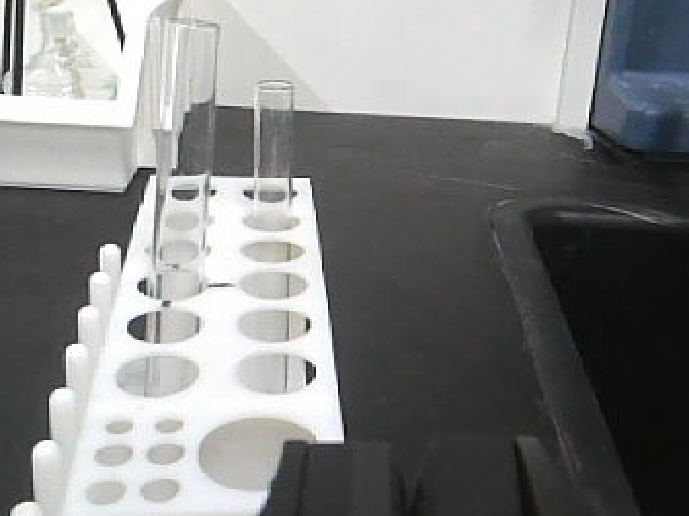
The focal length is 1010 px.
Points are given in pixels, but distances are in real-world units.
Report the point-to-point distance between the spot at pixel (204, 433) and the spot at pixel (394, 80). 62.8 centimeters
Is the spot at pixel (52, 105) at a shallower depth than the spot at pixel (452, 115)? yes
How far away does the spot at pixel (204, 433) sit from the point where this was shot? 27.7 centimeters
Estimate the distance from the camera to the spot at pixel (1, 11). 78.4 centimeters
What depth would a depth sensor at the camera report for the spot at pixel (177, 7)? 78.4 centimeters
Depth to the spot at pixel (394, 80), please. 86.7 centimeters
For this image, determine the depth of the spot at pixel (353, 142). 80.6 centimeters
